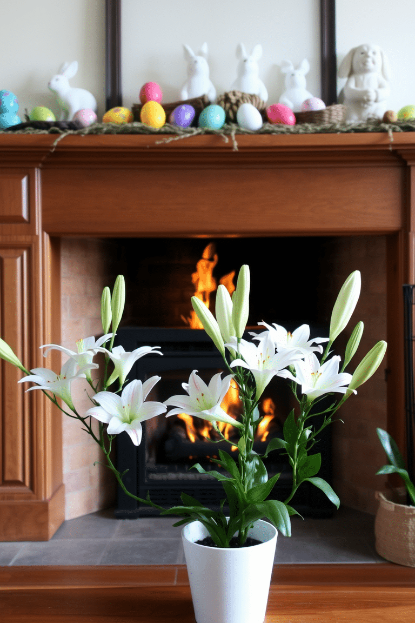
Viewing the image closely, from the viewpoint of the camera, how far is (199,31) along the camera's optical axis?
7.58ft

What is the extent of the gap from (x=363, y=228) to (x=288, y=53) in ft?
2.48

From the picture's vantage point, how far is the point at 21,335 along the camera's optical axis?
2.17 m

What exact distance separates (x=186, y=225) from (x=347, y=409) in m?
1.03

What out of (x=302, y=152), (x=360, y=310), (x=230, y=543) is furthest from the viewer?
(x=360, y=310)

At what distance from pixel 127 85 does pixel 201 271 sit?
0.88 metres

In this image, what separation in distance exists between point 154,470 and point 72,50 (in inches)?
65.6

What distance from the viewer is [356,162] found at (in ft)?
6.97

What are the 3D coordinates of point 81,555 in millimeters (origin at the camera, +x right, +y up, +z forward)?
(-424, -821, 2081)

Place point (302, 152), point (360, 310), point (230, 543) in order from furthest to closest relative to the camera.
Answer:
point (360, 310) → point (302, 152) → point (230, 543)

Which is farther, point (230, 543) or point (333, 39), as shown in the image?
point (333, 39)

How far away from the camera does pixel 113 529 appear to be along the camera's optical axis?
2.32 meters

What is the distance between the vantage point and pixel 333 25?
228 cm

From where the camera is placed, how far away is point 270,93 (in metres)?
2.31

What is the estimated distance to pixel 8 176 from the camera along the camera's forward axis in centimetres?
213

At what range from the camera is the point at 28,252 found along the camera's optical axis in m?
2.17

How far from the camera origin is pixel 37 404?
2153 mm

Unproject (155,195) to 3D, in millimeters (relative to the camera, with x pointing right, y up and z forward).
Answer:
(-186, 414, 2155)

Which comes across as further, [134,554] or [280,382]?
[280,382]

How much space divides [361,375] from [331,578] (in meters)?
1.36

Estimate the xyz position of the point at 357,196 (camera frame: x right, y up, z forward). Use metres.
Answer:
(0.54, 0.41, 2.14)

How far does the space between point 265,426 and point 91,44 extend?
1662 mm
